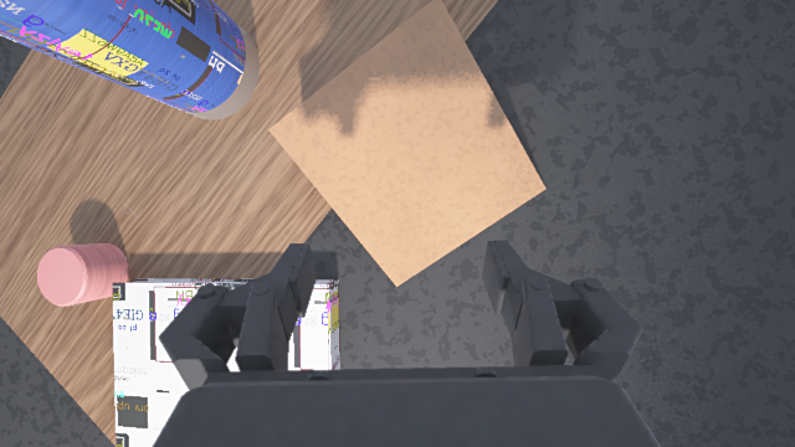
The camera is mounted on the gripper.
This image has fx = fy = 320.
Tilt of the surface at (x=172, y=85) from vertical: 0 deg
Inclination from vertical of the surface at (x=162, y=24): 0 deg
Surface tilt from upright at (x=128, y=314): 90 deg
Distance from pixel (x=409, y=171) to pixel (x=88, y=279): 21.8 centimeters
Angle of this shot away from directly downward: 9 deg
